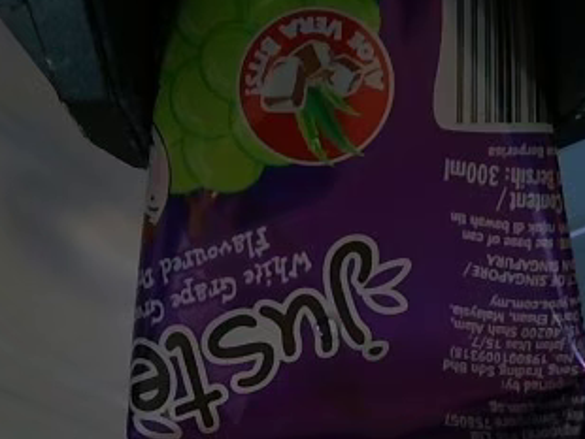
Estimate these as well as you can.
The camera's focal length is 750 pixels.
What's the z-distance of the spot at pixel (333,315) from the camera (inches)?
3.0 in.
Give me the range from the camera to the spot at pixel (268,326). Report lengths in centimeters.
7.8 cm.
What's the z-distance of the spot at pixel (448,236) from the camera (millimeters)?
80 mm.
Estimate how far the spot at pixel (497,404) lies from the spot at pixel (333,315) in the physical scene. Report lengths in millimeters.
19 mm.
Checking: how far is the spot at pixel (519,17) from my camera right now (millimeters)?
88 mm.
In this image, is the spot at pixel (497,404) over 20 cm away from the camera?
No.
